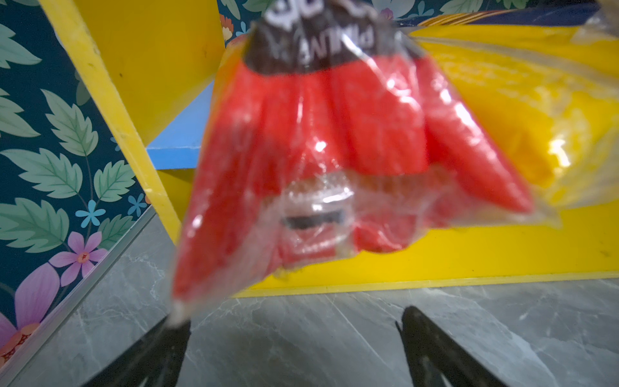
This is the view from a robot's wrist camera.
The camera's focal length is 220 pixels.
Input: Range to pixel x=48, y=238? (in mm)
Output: Approximately 239 millimetres.
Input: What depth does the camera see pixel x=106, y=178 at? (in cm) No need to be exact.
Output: 30 centimetres from the camera.
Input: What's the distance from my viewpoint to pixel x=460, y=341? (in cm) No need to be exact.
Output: About 17 centimetres.
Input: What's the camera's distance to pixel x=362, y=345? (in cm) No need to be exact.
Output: It's about 17 centimetres away.
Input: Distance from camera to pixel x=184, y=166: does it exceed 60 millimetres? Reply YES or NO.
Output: YES
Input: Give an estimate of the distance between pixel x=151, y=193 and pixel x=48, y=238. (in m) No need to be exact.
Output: About 0.23 metres.
